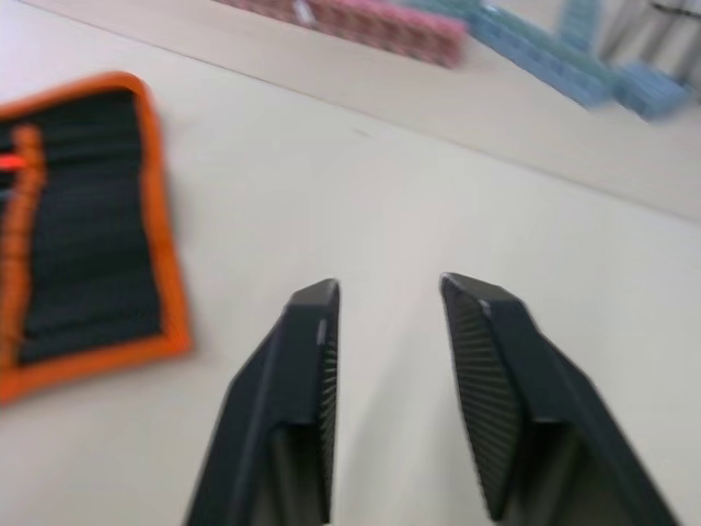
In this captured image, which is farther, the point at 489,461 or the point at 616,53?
the point at 616,53

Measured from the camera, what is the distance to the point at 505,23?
0.36 metres

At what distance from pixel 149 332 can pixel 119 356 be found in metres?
0.01

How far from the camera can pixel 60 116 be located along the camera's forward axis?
0.776 ft

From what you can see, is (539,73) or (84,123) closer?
(84,123)

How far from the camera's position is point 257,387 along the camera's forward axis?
64 millimetres

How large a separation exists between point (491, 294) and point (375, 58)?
1.021 ft

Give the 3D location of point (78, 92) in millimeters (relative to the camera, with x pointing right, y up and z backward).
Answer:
(-156, 95, -241)

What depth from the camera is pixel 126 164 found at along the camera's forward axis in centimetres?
22.0

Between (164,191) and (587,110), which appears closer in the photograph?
(164,191)

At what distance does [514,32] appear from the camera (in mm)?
347

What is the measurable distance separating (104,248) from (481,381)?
0.17m

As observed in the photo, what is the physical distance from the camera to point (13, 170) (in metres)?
0.21

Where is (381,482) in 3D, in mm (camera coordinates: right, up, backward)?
(7, -55, -106)

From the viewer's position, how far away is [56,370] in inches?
5.86

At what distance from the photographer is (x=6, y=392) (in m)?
0.14

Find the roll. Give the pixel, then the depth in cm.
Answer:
(77, 242), 18.9 cm
